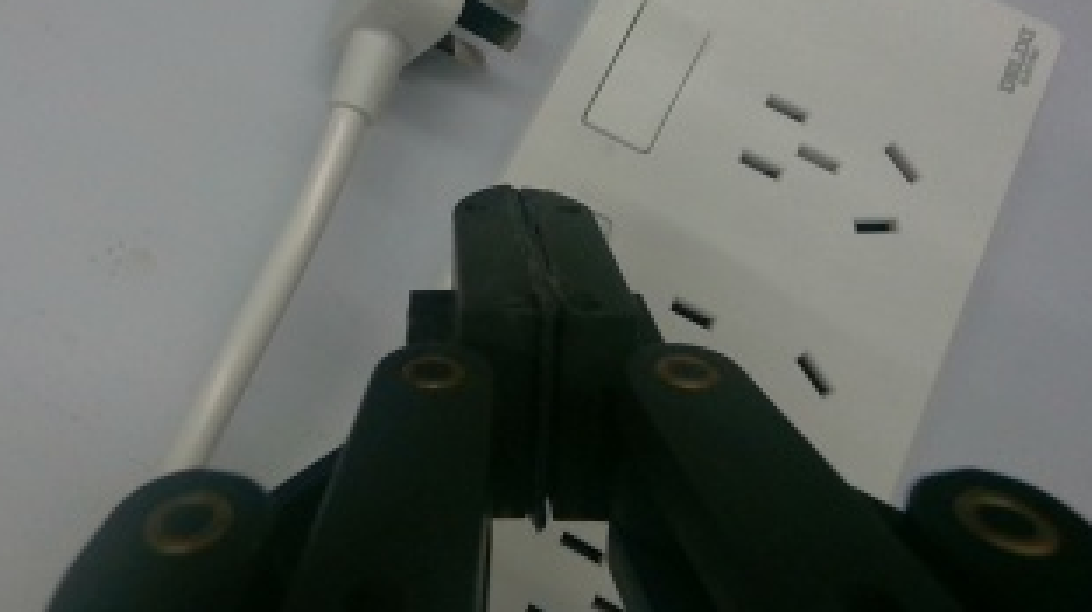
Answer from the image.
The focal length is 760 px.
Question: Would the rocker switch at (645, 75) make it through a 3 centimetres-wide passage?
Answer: yes

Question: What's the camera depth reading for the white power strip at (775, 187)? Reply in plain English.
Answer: It's 14.0 centimetres away.

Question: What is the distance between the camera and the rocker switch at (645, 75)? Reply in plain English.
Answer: Estimated at 14.5 centimetres.

